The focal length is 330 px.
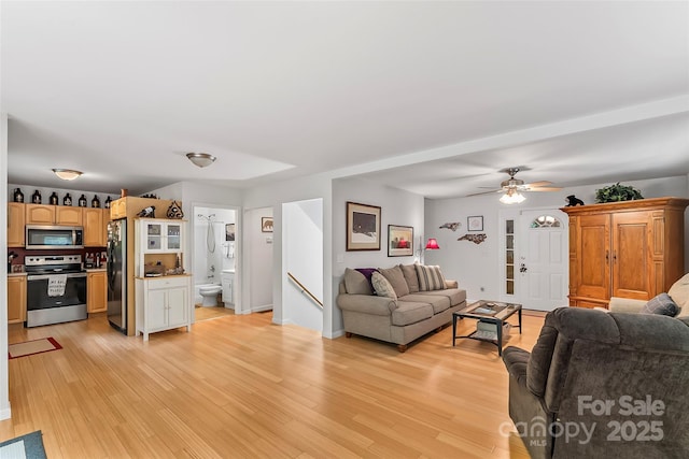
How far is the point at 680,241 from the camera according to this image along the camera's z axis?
4.51m

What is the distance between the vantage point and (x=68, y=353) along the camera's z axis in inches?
157

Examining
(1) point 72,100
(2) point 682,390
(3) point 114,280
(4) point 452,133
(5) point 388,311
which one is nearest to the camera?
(2) point 682,390

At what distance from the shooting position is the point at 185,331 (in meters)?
5.03

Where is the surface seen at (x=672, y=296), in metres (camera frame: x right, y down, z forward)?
(3.08, 0.63, 3.07)

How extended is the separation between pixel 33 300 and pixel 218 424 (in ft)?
15.9

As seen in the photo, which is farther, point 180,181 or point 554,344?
point 180,181

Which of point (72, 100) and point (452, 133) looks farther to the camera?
point (452, 133)

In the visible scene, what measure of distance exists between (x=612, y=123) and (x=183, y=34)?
3.05 meters

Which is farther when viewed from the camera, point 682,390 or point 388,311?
point 388,311

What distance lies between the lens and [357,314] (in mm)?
4445

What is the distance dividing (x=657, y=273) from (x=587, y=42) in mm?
4220

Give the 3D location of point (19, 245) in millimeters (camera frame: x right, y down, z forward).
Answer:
(-5317, 265, 5348)

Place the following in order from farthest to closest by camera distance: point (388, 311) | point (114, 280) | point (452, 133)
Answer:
1. point (114, 280)
2. point (388, 311)
3. point (452, 133)

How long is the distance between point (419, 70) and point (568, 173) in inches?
155

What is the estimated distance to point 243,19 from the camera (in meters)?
1.49

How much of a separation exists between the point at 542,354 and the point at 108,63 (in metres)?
2.87

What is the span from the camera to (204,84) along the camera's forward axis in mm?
2084

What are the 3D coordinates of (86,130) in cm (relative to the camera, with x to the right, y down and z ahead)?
(-233, -89, 295)

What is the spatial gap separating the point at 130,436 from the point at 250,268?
3909mm

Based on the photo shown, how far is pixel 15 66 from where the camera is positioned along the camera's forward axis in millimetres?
1860

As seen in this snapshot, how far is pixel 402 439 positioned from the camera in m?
2.25

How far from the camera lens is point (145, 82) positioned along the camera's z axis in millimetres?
2047
